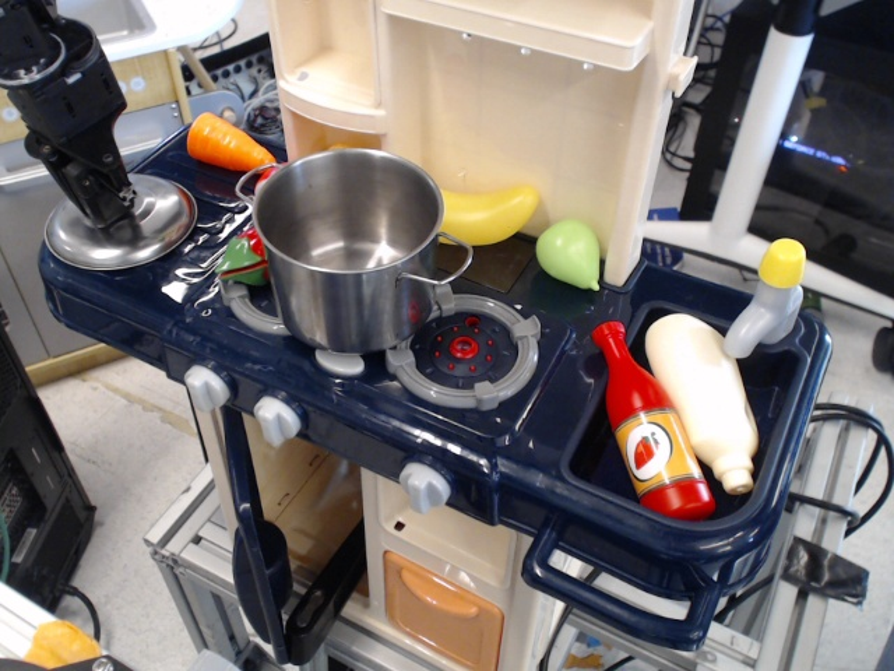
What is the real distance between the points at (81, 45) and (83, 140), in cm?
5.0
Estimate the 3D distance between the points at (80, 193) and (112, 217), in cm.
3.0
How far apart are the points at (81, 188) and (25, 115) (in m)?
0.048
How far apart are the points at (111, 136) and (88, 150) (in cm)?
1.4
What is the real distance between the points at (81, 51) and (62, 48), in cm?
0.9
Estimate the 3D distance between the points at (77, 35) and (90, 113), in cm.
4.1
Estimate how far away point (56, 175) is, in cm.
50.5
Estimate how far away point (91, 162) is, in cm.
45.5
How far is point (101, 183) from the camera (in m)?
0.477
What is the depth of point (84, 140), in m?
0.465
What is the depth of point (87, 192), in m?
0.479
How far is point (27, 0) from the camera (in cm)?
41.6
